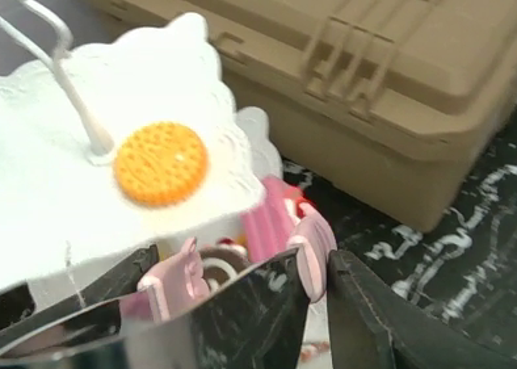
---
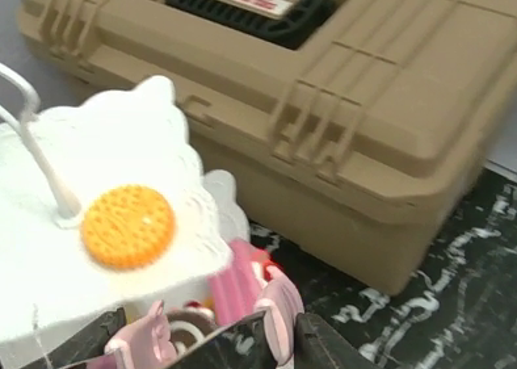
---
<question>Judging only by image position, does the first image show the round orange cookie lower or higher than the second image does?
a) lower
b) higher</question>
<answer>b</answer>
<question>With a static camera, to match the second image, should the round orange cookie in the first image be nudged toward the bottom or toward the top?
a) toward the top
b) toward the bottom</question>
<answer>b</answer>
